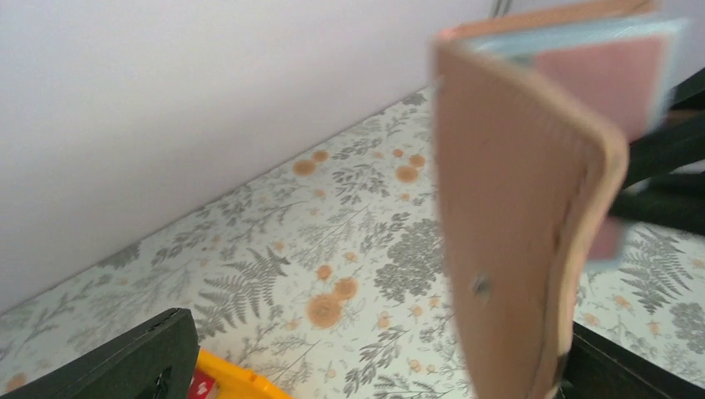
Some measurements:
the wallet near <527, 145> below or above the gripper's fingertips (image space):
Above.
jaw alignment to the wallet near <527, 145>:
37mm to the right / 48mm up.
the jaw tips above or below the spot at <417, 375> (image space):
Above.
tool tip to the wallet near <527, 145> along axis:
8mm.
